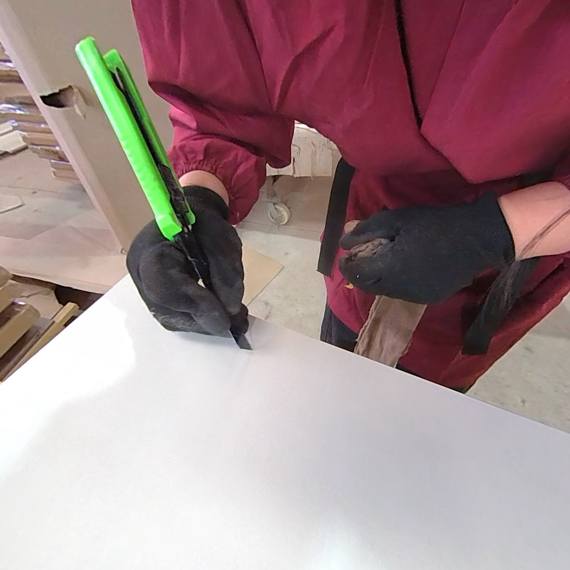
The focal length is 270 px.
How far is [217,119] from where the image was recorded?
0.26 metres

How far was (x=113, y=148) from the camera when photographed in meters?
1.03

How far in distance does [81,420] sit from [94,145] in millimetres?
1151

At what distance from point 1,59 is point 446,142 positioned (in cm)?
193.4

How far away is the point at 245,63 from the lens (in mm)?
207

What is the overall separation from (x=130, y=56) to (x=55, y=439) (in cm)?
128.5

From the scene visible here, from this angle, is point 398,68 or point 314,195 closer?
point 398,68

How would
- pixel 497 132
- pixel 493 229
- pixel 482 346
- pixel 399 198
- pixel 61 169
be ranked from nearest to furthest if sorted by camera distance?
pixel 497 132
pixel 493 229
pixel 399 198
pixel 482 346
pixel 61 169

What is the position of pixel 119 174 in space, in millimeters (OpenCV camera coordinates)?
(-682, -456, 1094)

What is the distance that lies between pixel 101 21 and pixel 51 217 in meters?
1.10

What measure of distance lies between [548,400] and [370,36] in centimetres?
126.3

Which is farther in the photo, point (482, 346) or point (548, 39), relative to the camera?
point (482, 346)

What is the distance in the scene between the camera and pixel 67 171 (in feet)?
5.57

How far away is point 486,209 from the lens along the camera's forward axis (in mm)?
200

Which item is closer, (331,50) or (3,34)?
(331,50)

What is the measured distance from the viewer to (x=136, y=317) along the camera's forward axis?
20.8 centimetres

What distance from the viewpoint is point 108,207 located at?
1.12 metres

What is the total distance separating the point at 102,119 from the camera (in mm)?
966

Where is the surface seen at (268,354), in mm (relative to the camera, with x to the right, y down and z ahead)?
(-12, 50, 192)

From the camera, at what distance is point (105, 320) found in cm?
20.9

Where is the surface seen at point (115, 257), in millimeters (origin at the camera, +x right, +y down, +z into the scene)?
(-838, -135, 1310)

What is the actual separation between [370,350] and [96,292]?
1.23 m

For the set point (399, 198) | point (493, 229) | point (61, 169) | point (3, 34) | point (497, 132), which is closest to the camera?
point (497, 132)
